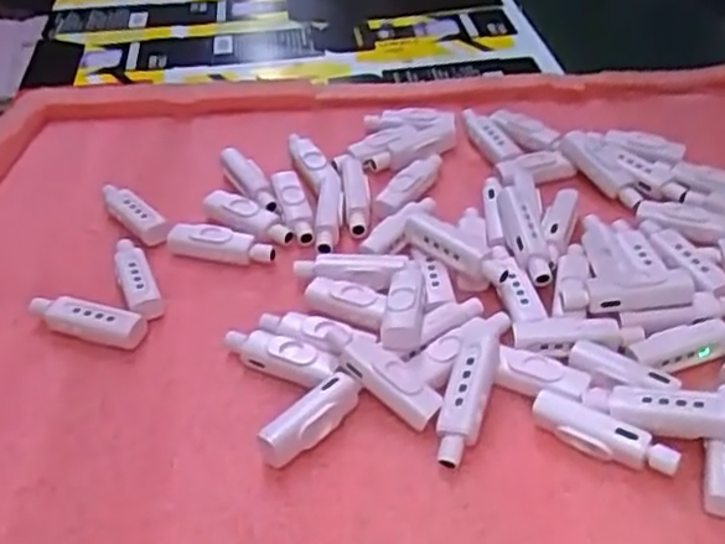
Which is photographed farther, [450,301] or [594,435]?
[450,301]

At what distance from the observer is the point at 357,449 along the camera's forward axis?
32.9 cm

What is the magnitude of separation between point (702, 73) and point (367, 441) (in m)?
0.37

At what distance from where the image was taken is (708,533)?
11.42 inches

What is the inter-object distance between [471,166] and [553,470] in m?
0.22

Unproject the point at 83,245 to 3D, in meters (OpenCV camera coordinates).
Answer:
(-0.148, -0.014, 0.438)

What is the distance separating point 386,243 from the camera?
0.41m

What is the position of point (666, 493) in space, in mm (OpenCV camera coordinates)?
(113, 83, 304)

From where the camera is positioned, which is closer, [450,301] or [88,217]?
[450,301]

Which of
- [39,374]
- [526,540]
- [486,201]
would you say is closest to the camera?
[526,540]

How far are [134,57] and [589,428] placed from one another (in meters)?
0.52

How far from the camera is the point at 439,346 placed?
352mm

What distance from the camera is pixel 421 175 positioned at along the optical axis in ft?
1.49

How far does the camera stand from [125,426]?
1.131 ft

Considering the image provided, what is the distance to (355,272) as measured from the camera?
0.39 meters

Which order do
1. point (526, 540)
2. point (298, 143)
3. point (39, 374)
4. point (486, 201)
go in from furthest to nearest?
point (298, 143) > point (486, 201) > point (39, 374) > point (526, 540)

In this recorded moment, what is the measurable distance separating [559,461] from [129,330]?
7.74 inches

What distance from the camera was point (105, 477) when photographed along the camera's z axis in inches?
12.84

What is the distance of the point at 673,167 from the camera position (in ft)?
1.48

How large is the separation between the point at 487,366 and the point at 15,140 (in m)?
0.34

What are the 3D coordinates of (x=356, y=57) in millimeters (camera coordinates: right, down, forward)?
(-5, -168, 638)

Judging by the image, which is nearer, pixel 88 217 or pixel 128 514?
pixel 128 514

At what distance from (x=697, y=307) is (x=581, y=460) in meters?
0.10
